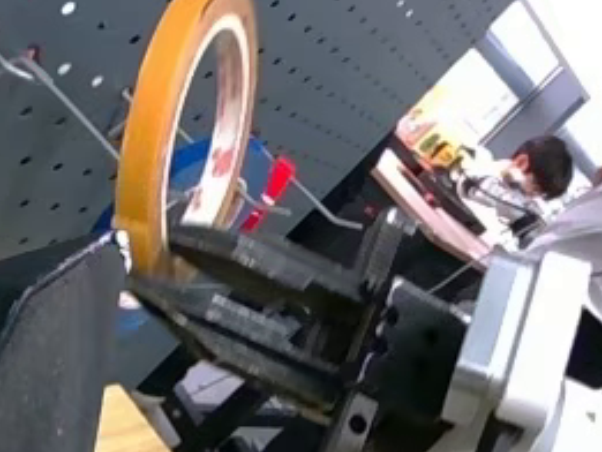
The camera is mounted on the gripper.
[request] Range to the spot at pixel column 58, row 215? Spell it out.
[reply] forty-four centimetres
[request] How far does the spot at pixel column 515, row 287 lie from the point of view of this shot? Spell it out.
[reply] twenty-six centimetres
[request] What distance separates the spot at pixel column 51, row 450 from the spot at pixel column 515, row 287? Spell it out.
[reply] twenty centimetres
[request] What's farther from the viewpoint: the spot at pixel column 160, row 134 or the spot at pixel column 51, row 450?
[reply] the spot at pixel column 160, row 134
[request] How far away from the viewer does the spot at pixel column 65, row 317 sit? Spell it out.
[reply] nine centimetres
